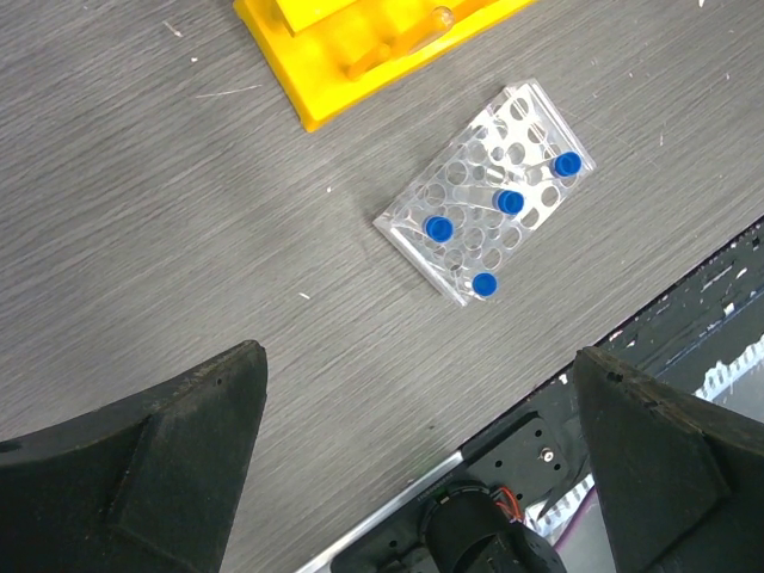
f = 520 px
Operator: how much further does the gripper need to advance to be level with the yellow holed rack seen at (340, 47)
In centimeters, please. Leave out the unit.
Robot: 21.3
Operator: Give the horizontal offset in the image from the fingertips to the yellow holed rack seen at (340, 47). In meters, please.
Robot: left 0.047
